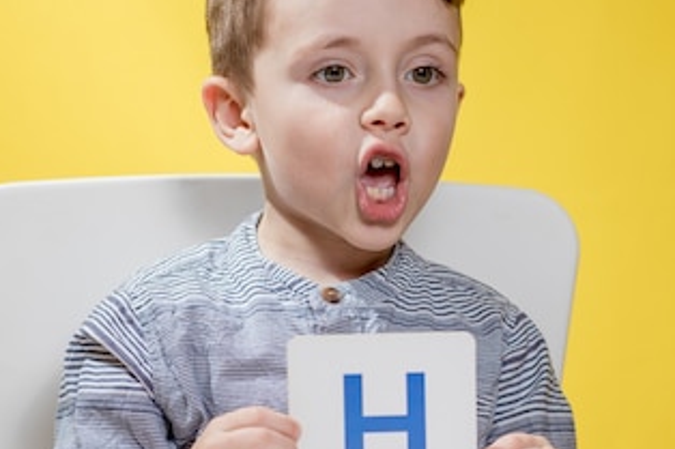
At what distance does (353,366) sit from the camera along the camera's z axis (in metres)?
1.25

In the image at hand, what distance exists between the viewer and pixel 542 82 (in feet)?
9.02

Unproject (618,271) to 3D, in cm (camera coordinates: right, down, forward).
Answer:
(43, 7, 275)

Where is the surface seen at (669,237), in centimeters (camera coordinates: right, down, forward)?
(51, 2, 276)

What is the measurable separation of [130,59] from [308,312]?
113 cm

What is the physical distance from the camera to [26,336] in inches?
64.4

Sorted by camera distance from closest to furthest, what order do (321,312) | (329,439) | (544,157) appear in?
1. (329,439)
2. (321,312)
3. (544,157)

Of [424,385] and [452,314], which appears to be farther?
[452,314]

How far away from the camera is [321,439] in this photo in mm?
1253

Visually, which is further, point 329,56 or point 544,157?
point 544,157

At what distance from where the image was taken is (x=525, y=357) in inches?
66.2

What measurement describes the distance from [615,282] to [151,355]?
4.29ft

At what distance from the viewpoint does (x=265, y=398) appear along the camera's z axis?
160 centimetres

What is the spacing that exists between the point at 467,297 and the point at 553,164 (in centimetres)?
107

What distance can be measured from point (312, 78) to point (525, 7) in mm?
1129

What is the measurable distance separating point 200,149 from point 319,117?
3.44ft

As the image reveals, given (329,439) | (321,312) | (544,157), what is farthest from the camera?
(544,157)

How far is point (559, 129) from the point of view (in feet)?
9.00

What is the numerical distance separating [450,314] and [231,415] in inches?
15.6

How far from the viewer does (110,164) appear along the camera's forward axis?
269 cm

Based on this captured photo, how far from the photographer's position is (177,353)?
1.60 m

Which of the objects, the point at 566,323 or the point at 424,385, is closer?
the point at 424,385

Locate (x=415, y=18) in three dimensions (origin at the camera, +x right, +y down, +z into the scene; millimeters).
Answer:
(73, -192, 1666)
